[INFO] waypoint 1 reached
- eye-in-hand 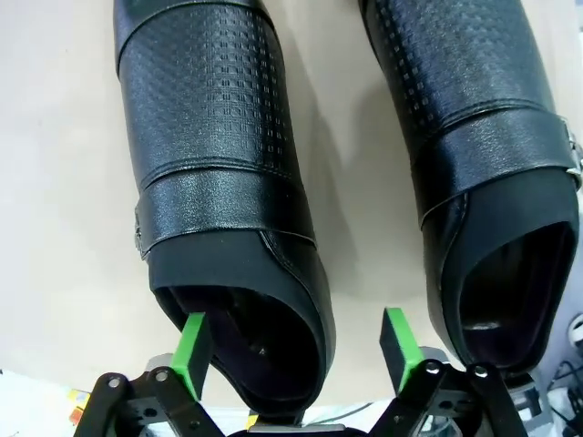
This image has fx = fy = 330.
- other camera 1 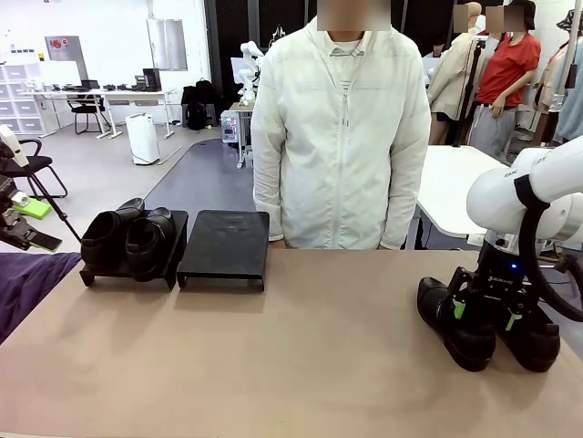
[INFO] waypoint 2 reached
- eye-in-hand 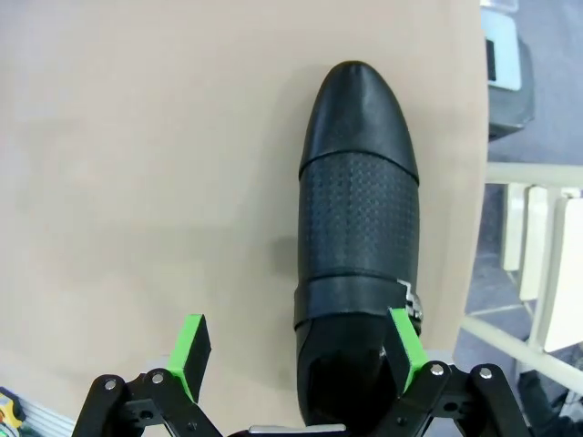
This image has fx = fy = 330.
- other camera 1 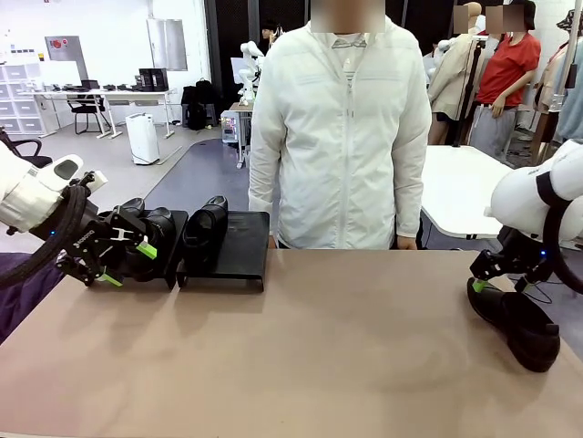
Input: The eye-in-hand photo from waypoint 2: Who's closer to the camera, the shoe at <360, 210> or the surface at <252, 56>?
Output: the shoe at <360, 210>
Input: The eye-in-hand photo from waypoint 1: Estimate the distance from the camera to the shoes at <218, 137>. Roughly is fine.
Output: ~11 cm
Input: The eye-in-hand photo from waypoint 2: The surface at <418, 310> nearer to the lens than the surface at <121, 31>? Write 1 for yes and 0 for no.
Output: 1
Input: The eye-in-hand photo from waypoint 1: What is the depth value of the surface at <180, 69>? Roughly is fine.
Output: ~11 cm
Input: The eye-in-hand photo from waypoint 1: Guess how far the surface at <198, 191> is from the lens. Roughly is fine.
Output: ~11 cm
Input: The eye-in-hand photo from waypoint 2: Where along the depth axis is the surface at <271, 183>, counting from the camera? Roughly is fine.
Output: ~25 cm
